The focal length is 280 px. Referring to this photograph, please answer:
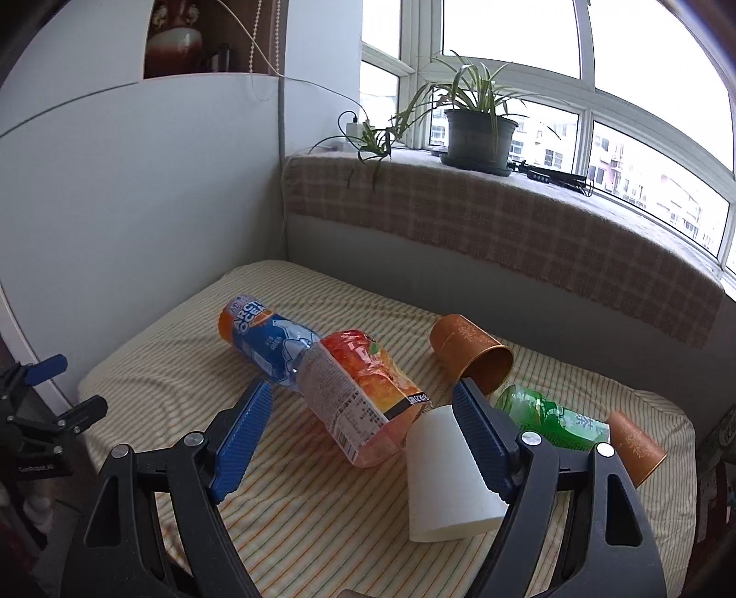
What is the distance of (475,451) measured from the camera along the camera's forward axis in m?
0.08

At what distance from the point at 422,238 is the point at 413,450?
36.2 cm

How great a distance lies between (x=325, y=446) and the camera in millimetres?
227

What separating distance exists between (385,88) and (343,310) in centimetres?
95.4

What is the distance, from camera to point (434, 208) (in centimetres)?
42.8

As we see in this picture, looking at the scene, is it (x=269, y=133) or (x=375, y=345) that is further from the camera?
(x=269, y=133)

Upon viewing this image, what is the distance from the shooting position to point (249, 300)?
305 mm

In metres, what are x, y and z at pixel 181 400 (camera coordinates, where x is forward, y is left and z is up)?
(0.250, 0.196, -0.103)

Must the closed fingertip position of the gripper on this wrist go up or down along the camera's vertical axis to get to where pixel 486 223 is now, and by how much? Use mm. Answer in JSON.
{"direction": "up", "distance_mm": 162}

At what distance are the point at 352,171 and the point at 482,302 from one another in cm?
32.7

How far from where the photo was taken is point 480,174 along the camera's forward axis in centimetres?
38.9

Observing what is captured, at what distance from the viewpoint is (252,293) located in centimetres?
42.9

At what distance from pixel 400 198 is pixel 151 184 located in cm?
42.6

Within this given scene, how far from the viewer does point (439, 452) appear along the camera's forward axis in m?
0.16

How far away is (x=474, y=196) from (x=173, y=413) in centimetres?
48.8

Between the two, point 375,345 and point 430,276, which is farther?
point 430,276

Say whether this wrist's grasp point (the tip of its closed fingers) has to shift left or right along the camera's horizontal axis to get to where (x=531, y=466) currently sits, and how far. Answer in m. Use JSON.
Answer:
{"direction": "right", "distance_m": 0.044}

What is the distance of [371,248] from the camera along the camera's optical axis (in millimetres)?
530

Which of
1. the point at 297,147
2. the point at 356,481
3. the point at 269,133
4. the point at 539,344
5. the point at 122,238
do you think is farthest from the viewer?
the point at 297,147

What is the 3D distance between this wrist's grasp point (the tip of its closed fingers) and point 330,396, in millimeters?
80

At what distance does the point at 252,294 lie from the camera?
0.43 metres

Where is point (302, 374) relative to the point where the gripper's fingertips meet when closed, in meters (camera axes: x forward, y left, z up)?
(0.094, 0.050, -0.020)

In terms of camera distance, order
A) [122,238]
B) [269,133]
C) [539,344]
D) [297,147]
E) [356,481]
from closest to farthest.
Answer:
[356,481] → [122,238] → [539,344] → [269,133] → [297,147]

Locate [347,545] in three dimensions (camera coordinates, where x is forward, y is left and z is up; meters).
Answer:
(0.153, 0.011, -0.177)

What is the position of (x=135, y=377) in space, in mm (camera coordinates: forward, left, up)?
(259, 280, -89)

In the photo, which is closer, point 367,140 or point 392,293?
point 367,140

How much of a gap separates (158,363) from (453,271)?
1.530 ft
